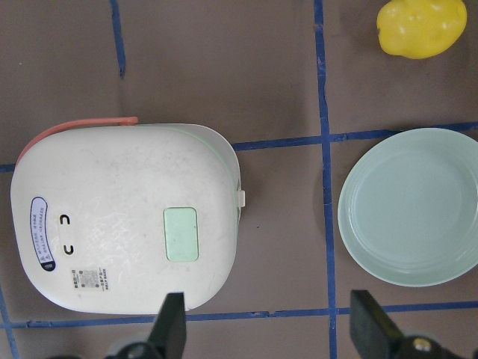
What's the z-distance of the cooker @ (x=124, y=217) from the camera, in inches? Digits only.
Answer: 10.7
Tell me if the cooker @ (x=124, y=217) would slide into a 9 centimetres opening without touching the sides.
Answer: no
